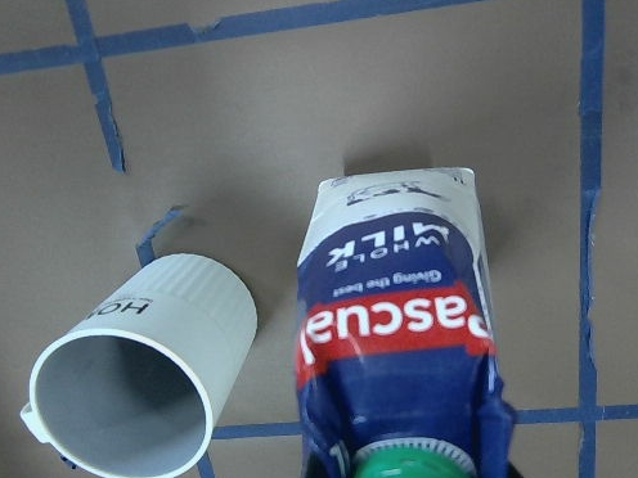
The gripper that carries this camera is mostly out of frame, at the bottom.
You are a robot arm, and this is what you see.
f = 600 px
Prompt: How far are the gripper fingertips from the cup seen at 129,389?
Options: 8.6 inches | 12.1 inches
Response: 8.6 inches

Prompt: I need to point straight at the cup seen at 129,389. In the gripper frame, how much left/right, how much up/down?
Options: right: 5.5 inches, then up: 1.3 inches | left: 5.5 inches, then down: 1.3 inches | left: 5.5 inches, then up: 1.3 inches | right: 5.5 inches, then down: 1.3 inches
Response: left: 5.5 inches, then down: 1.3 inches

